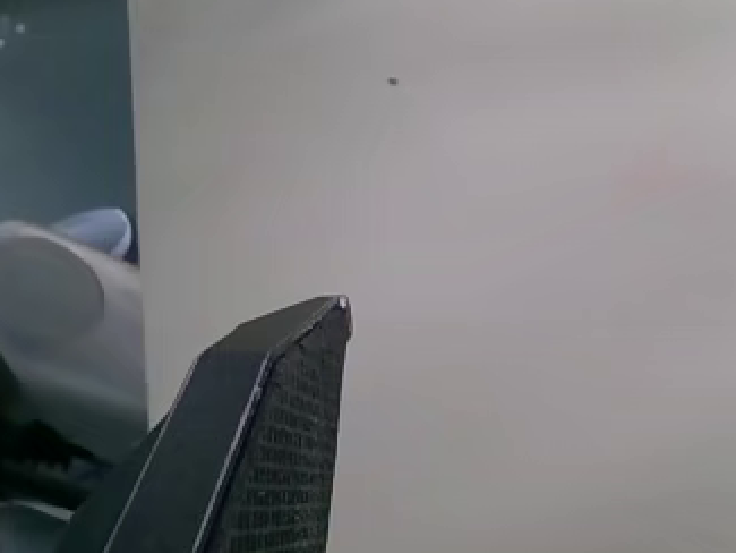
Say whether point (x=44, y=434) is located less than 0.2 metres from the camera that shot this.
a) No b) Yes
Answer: a
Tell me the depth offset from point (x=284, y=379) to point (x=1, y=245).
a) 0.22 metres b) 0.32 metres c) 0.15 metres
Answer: b
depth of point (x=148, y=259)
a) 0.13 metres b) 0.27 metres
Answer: b
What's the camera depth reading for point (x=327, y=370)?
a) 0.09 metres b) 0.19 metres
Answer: a
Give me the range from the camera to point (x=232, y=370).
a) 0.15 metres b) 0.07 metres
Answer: b
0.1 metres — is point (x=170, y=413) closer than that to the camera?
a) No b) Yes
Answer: b
